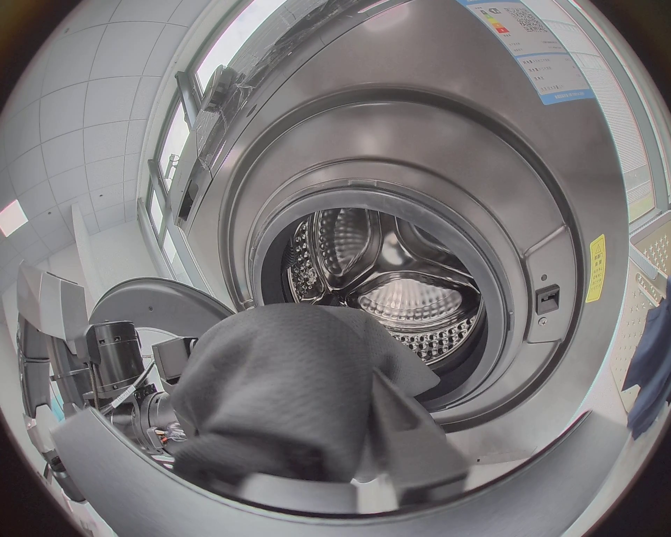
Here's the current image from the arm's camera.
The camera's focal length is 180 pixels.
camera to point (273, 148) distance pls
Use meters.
0.149

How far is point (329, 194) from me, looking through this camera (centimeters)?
14.4

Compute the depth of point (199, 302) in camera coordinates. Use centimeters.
25.4

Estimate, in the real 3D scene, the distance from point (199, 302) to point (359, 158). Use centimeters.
31.0

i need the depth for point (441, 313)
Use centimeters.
44.2

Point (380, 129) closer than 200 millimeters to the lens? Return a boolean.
true

